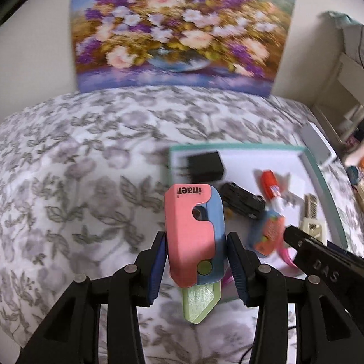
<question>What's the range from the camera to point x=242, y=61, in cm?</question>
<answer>35.9cm</answer>
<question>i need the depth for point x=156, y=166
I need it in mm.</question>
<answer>284mm</answer>
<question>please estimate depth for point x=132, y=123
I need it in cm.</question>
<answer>33.2cm</answer>
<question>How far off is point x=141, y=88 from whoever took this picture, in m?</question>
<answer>0.422m</answer>
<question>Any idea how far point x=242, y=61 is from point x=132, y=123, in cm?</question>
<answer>33.2cm</answer>
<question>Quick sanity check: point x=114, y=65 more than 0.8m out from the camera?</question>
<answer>No</answer>
